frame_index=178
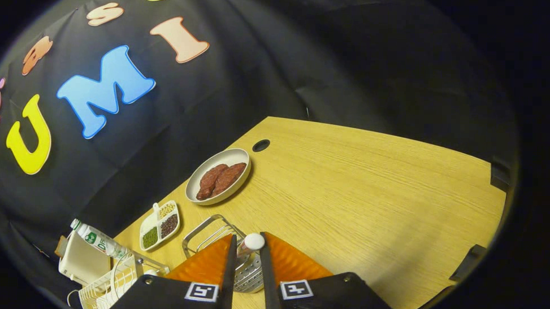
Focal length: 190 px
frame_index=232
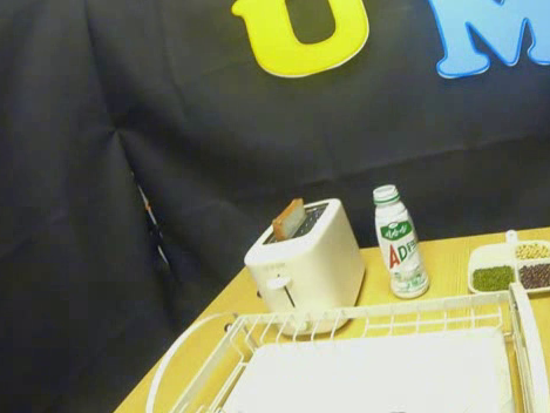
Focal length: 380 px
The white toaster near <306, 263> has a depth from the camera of 51.7 cm.
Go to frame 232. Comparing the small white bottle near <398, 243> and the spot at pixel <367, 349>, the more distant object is the small white bottle near <398, 243>.
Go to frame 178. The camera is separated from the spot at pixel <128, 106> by 49.6 cm.
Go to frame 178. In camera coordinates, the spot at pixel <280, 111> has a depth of 84.0 cm.
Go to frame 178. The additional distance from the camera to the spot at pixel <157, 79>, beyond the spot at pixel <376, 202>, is 31.2 cm.
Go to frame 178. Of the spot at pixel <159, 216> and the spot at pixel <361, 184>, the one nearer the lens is the spot at pixel <361, 184>.
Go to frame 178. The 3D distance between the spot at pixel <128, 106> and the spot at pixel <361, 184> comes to 74.6 cm.
